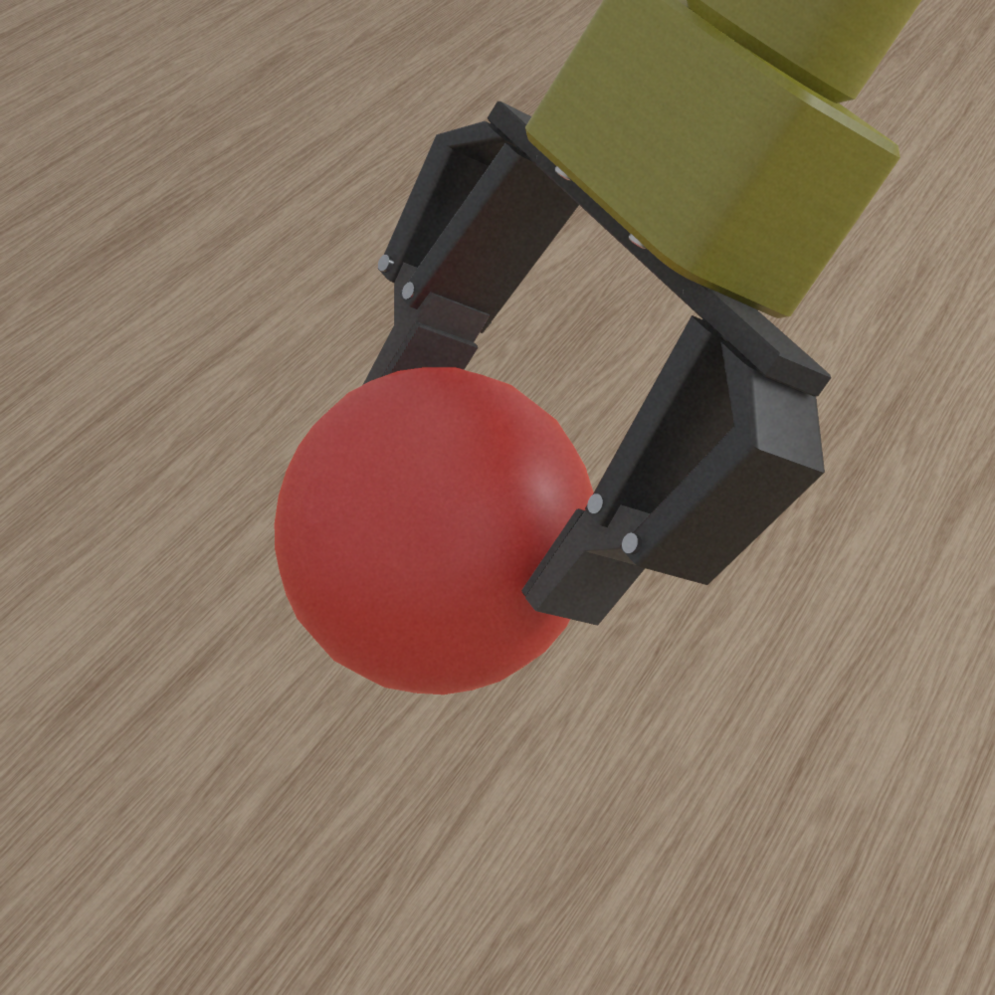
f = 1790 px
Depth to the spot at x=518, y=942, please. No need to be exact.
Estimated at 77 cm.
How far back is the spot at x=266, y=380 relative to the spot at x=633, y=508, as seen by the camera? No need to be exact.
Approximately 75 cm.
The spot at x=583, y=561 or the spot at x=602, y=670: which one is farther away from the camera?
The farther one is the spot at x=602, y=670.
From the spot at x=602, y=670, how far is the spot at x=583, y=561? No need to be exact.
My estimate is 51 cm.
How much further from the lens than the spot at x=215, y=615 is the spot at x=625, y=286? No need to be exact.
The spot at x=625, y=286 is farther by 28 cm.
